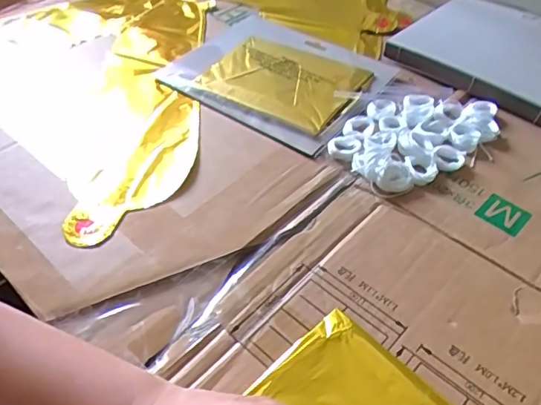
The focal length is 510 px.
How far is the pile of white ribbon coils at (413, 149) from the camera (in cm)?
45.9
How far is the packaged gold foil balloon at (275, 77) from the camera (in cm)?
53.1
